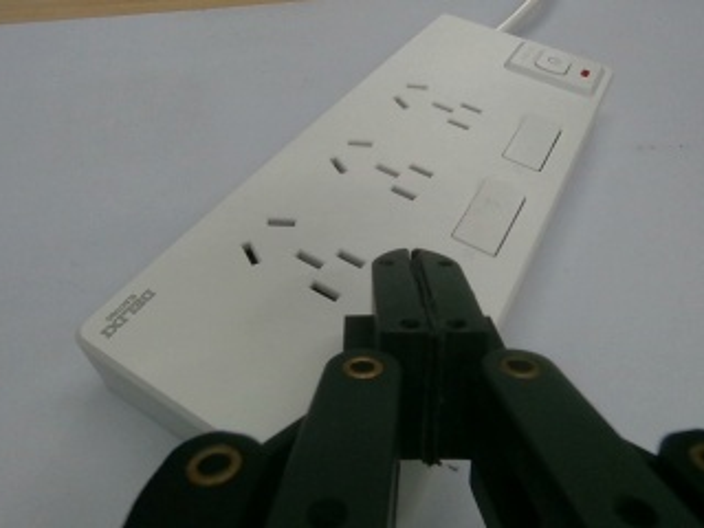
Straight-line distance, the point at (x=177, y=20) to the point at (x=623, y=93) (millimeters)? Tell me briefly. roughly 239 mm
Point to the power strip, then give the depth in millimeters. (x=357, y=210), 143 mm
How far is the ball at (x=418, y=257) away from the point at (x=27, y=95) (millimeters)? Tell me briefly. I can't find the ball in this picture.
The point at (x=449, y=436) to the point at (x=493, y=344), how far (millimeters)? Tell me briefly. My estimate is 17 mm.
